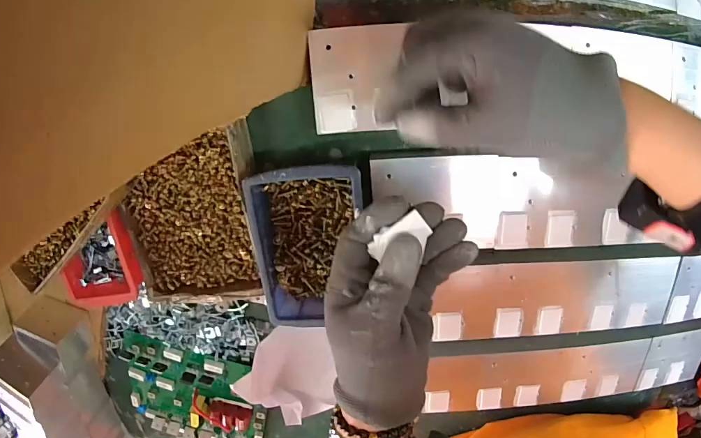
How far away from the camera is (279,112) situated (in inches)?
14.35

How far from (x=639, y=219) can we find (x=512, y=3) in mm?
207

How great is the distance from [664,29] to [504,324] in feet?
1.11

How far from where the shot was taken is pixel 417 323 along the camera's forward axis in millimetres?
286

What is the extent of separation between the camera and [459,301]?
1.619 ft

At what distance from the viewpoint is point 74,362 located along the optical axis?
0.46 meters

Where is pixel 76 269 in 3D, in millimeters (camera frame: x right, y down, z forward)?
(-298, 51, 395)

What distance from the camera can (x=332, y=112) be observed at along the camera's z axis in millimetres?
329

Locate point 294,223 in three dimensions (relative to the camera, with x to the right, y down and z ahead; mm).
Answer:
(-51, 4, 387)

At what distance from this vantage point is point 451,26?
0.20 meters

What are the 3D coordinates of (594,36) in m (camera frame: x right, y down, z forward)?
(0.199, -0.155, 0.290)

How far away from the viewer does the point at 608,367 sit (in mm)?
408

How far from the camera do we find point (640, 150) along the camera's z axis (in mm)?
171

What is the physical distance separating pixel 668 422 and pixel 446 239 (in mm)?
455

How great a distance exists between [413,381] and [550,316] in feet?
0.63

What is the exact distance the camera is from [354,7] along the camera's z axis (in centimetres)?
32.7
